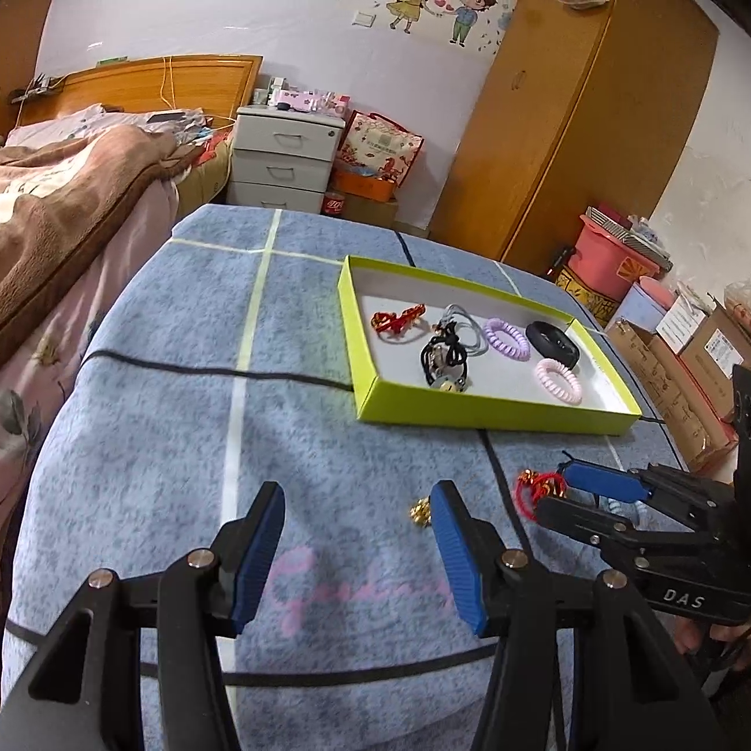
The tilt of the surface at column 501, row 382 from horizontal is 2°.
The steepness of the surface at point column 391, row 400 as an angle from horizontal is 89°.
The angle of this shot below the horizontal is 41°.
